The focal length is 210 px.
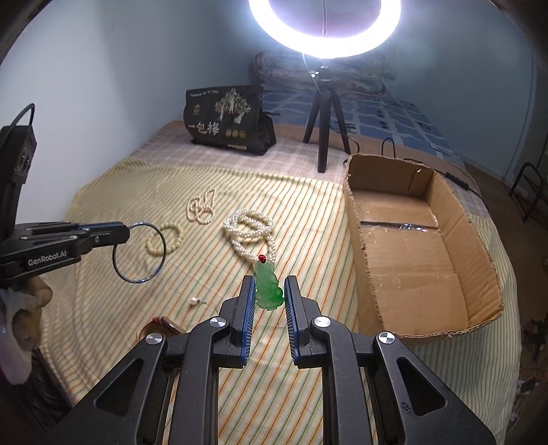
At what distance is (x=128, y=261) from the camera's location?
25.0 cm

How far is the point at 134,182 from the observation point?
384 millimetres

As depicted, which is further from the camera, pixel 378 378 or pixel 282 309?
pixel 282 309

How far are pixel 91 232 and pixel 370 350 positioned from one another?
203mm

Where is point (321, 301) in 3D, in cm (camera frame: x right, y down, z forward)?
(5.3, 7.5, 20.3)

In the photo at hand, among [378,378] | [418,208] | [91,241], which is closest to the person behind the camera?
[378,378]

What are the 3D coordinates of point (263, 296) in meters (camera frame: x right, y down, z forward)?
(-0.004, 0.041, 0.120)

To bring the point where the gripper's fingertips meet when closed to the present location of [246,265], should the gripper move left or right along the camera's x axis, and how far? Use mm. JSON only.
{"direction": "left", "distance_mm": 28}

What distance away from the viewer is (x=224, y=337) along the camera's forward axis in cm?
7.3

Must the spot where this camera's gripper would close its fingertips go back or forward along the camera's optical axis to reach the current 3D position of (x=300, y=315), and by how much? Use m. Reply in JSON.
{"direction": "back", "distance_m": 0.045}

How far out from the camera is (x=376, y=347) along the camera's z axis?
2.43 inches

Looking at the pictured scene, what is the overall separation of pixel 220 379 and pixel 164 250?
180 millimetres

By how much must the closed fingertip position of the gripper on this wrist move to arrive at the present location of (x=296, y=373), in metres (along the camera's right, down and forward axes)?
(0.023, 0.095, 0.026)

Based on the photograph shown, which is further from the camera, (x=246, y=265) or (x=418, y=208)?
(x=418, y=208)

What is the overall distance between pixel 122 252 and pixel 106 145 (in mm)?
383

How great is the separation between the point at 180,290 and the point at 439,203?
387 millimetres

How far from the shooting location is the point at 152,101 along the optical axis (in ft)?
1.688

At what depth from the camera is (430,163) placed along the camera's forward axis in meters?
0.397

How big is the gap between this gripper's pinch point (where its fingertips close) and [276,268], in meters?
0.106

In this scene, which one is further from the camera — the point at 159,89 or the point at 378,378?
the point at 159,89

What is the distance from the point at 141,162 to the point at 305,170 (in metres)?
0.392

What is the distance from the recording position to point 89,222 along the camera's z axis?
311 millimetres

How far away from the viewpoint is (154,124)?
558 millimetres

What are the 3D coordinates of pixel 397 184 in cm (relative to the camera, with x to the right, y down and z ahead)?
(21.2, -7.1, 29.8)

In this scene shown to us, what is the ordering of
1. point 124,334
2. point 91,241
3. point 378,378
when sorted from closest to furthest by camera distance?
point 378,378 → point 91,241 → point 124,334

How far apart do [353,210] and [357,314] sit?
10.8 centimetres

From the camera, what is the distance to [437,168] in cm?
38.3
